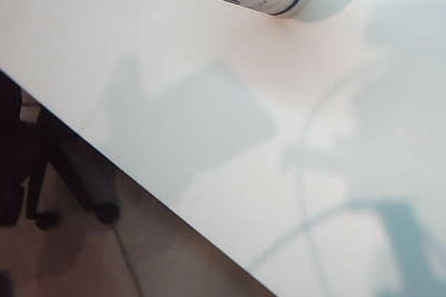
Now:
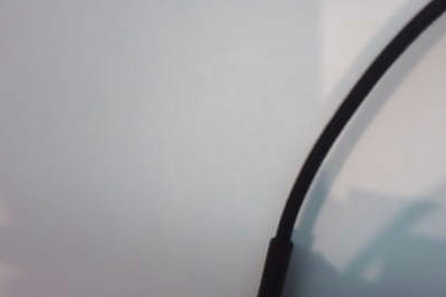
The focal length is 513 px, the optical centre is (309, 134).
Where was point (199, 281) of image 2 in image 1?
out of view
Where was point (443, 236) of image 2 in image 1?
out of view
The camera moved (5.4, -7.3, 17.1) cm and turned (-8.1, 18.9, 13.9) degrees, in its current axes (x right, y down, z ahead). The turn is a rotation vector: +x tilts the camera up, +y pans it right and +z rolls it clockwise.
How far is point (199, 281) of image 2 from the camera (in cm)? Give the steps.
In image 1: out of view, so can't triangulate
Estimated depth ≈ 13.3 cm
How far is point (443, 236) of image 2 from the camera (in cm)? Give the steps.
In image 1: out of view, so can't triangulate
Estimated depth ≈ 11.2 cm
